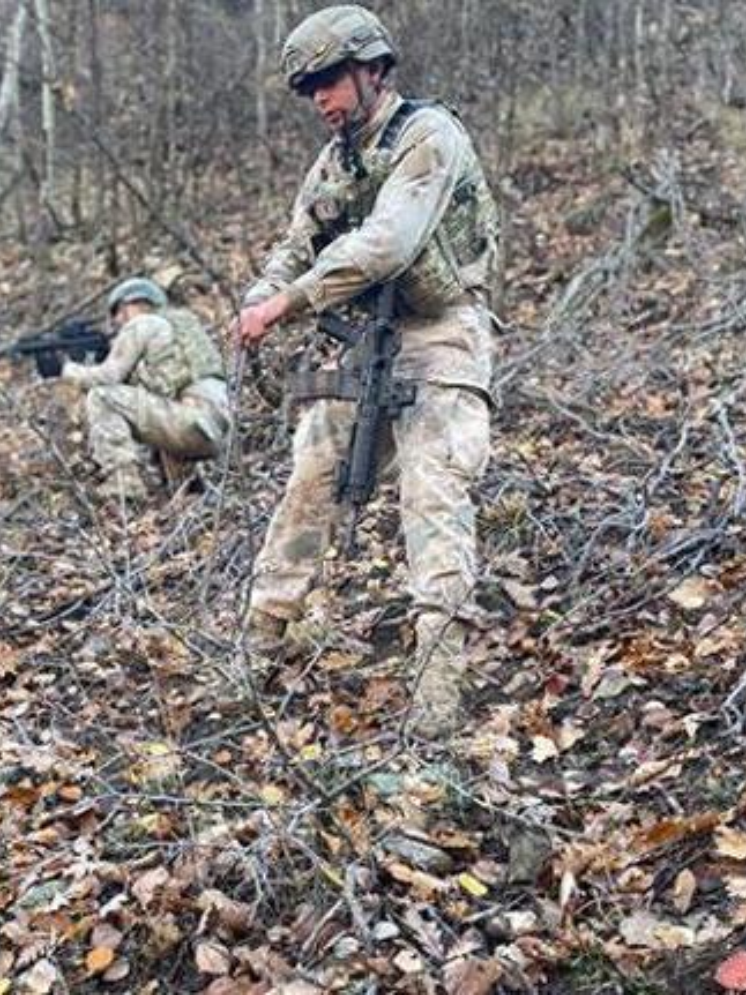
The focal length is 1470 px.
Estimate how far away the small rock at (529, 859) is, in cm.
337.5
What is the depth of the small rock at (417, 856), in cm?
347.3
